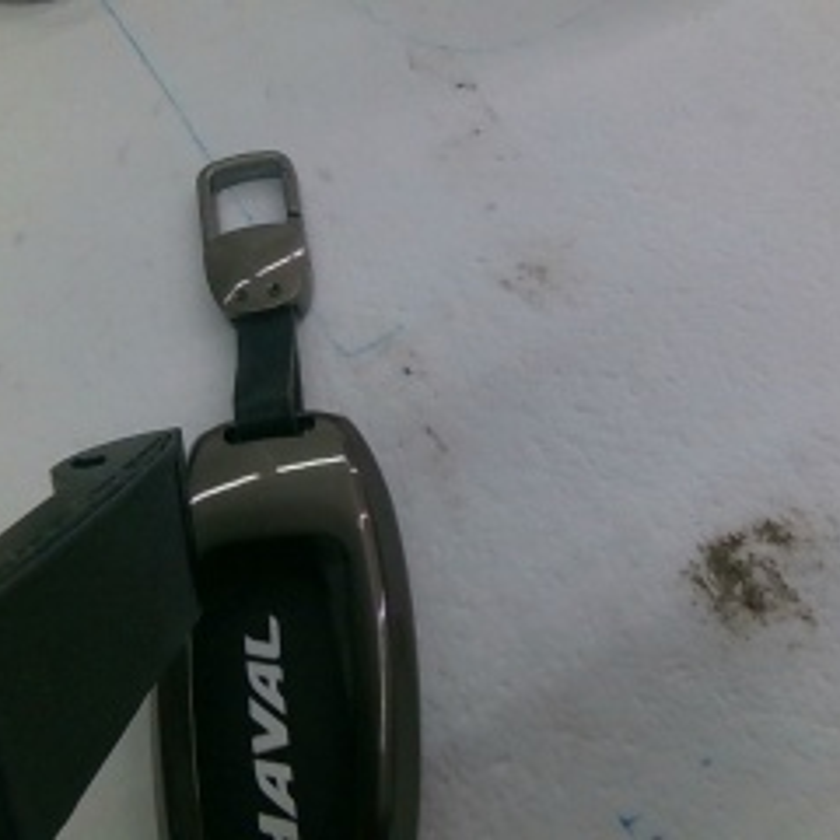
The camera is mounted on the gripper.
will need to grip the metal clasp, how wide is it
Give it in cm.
Roughly 2.0 cm.
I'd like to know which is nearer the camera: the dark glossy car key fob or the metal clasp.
The dark glossy car key fob.
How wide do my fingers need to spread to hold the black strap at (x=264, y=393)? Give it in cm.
Roughly 1.1 cm.
